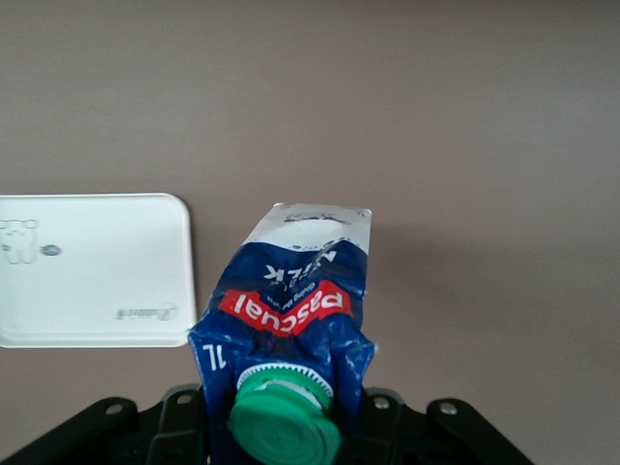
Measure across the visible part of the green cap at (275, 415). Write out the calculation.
Real size ≈ 2.7 cm
Opposite edges: (231, 415), (328, 415)
Size in the image = 328 - 231 = 97 px
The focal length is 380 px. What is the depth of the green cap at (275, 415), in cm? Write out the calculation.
Depth = focal length × real size / size in the image = 380 × 2.7 / 97 = 10.6 cm
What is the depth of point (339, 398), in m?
0.111
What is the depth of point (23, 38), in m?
0.483
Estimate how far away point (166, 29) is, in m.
0.479
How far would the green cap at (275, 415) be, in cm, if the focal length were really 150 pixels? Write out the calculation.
Depth = focal length × real size / size in the image = 150 × 2.7 / 97 = 4.2 cm
